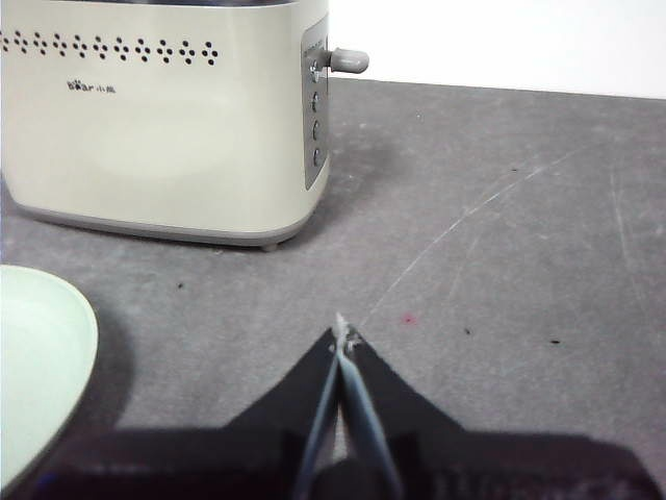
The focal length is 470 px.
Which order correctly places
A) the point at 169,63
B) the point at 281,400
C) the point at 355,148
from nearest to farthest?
1. the point at 281,400
2. the point at 169,63
3. the point at 355,148

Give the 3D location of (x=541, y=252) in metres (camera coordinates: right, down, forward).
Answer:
(0.157, 0.003, 0.370)

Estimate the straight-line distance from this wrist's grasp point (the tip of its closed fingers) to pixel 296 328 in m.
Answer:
0.167

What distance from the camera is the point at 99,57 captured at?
278 millimetres

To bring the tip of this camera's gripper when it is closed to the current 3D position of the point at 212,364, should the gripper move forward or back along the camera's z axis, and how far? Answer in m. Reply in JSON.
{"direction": "forward", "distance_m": 0.138}

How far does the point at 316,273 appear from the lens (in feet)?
1.124

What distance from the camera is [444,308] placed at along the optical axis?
31.5 cm

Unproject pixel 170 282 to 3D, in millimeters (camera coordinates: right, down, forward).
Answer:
(-120, 24, 329)

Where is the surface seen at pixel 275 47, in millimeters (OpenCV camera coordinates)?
(-39, -117, 275)

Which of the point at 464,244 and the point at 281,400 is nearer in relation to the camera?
the point at 281,400

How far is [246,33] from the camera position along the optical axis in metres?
0.264

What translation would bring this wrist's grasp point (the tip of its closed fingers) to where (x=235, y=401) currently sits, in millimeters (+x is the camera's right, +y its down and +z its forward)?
(-56, 56, 118)

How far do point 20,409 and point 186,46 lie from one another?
211 millimetres

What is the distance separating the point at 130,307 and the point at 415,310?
187 mm

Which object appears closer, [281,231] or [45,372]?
[45,372]

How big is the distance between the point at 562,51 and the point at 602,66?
62mm

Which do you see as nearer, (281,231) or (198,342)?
(198,342)

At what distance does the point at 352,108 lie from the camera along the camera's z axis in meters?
0.626

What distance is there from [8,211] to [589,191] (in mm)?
522

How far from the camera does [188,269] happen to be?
0.341 m

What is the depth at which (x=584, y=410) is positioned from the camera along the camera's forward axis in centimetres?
25.3

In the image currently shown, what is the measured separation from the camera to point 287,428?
0.078 meters

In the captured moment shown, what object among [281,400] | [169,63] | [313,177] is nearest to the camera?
[281,400]

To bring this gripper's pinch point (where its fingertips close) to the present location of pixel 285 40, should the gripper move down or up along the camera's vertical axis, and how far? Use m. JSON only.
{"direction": "up", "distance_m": 0.149}

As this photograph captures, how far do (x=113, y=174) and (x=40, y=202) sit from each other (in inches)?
3.15

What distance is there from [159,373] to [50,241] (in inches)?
6.95

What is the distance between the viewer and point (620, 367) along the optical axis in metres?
0.278
